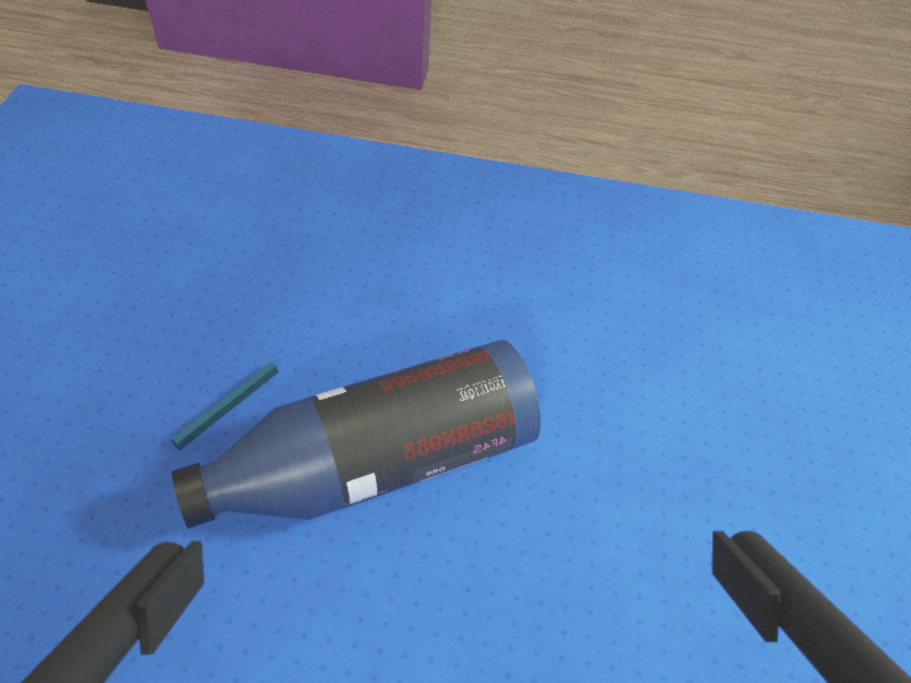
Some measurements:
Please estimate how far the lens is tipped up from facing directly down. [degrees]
37
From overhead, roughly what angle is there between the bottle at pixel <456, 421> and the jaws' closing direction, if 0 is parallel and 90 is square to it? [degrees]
22
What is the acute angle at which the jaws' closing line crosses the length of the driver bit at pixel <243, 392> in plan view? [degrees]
49
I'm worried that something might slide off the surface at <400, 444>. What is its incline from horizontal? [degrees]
44
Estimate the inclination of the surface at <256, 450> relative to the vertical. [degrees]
64
